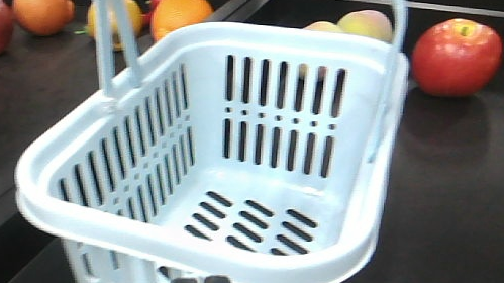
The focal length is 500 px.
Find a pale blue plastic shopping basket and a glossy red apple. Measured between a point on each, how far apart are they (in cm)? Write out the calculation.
Pale blue plastic shopping basket: at (139, 134), depth ~ 40.6 cm
Glossy red apple: at (456, 56), depth ~ 58.9 cm
Gap in the image plane ~ 36.7 cm
Depth gap = 58.9 - 40.6 = 18.3 cm
Distance = sqrt(gap in the image plane**2 + depth gap**2) = sqrt(36.7**2 + 18.3**2) = 41.0 cm
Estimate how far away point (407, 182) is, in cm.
51.4
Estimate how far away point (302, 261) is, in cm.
21.1
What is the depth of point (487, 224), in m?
0.458
